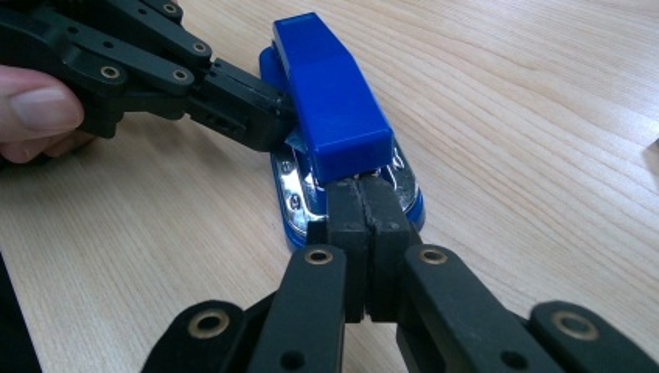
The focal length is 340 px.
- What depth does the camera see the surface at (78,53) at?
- 10.5 cm
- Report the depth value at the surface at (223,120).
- 13.4 cm
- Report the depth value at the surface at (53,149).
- 16.8 cm
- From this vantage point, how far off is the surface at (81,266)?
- 14.7 cm
